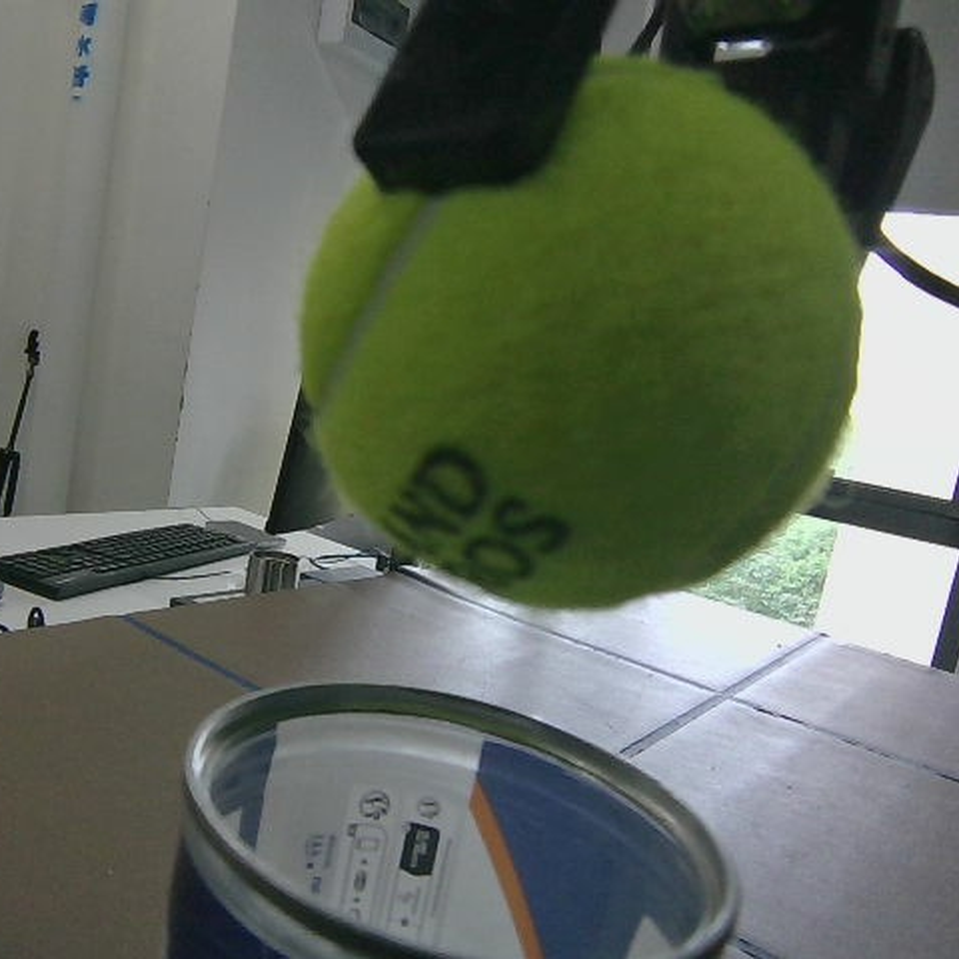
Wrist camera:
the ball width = 0.086 metres.
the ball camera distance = 0.126 metres.
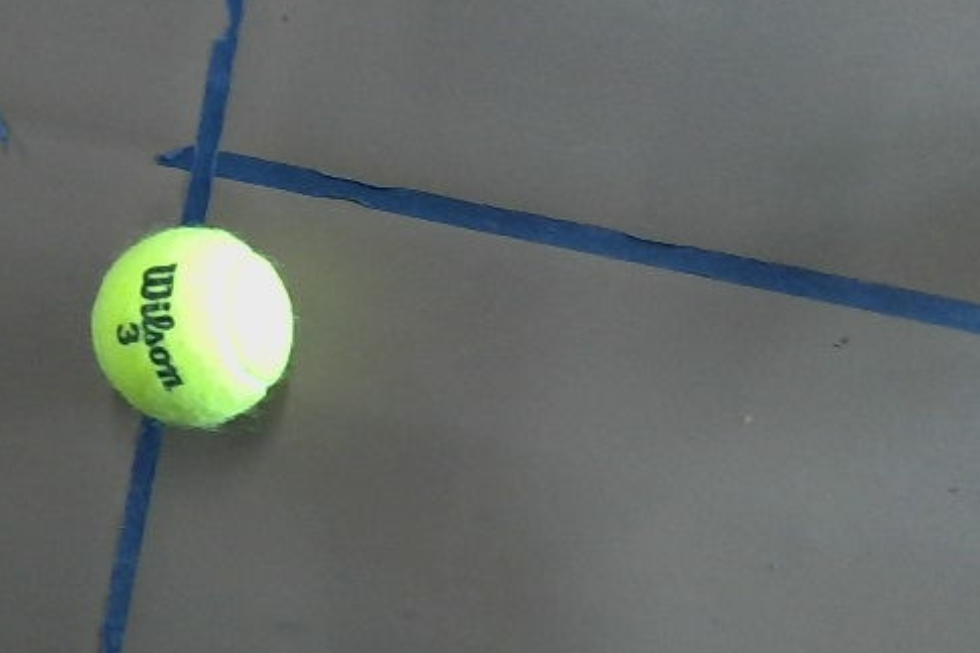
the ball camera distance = 0.300 metres.
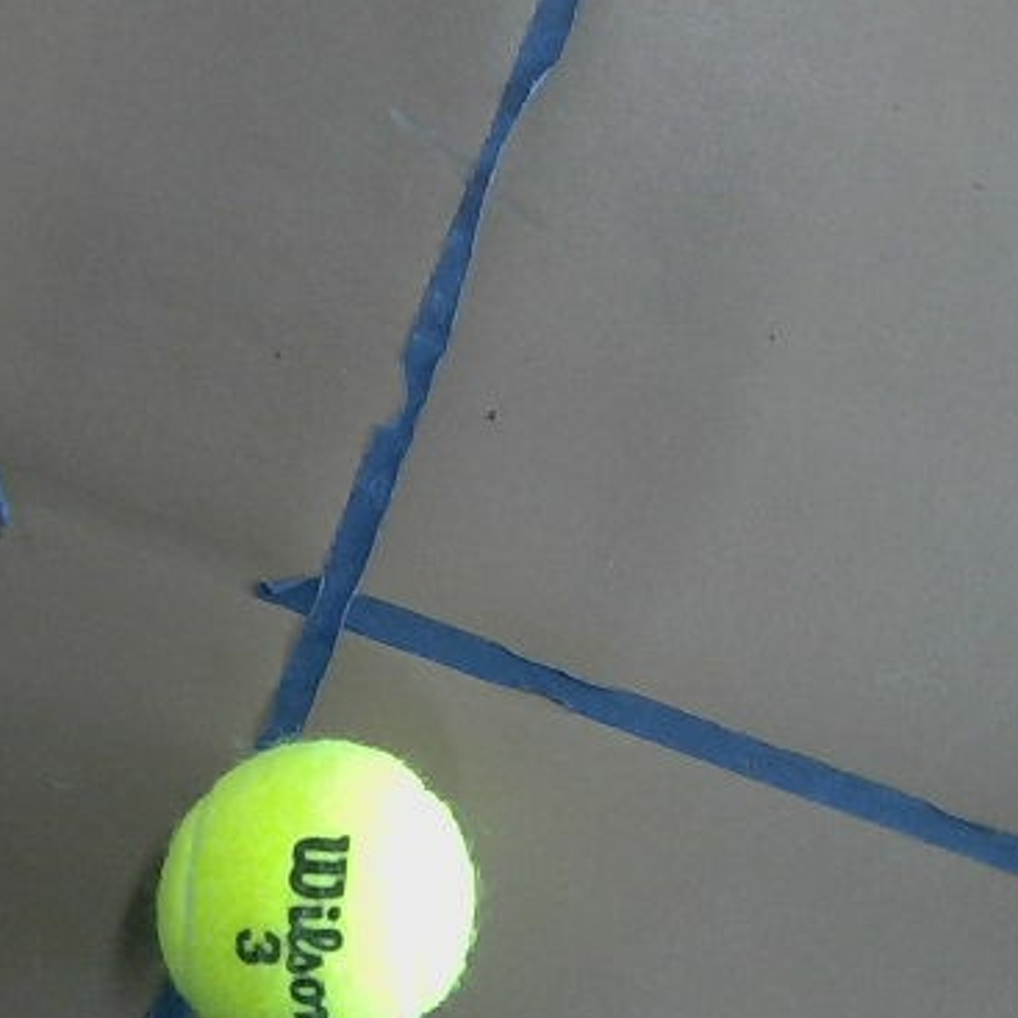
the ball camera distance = 0.256 metres.
